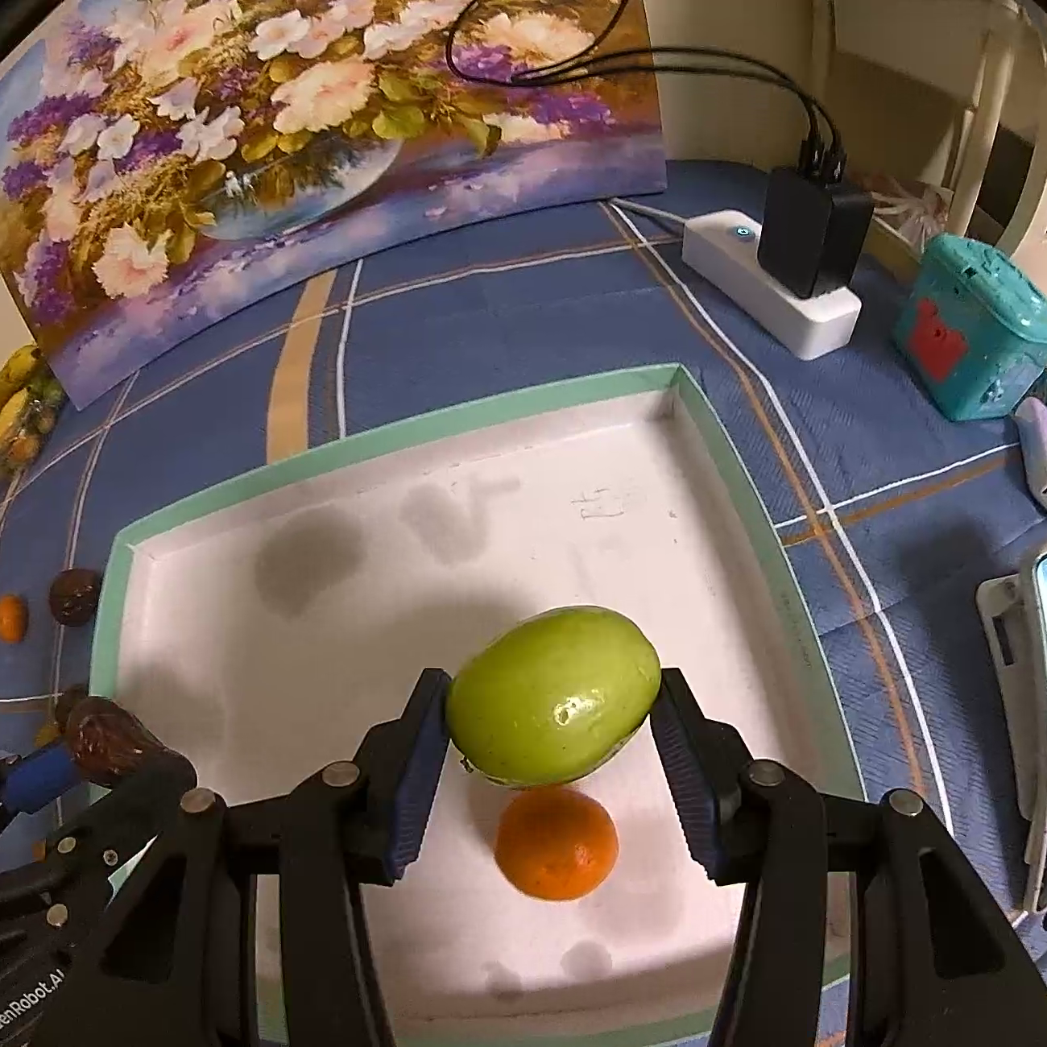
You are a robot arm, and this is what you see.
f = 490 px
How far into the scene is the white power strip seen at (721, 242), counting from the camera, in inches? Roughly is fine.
About 9 inches from the camera.
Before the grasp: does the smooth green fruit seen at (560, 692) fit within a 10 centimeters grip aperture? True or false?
True
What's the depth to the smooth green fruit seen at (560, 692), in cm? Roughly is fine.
It's roughly 10 centimeters from the lens.
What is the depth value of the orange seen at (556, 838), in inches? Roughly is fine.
The depth is 5 inches.
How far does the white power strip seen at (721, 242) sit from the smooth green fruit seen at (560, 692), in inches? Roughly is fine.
They're about 11 inches apart.
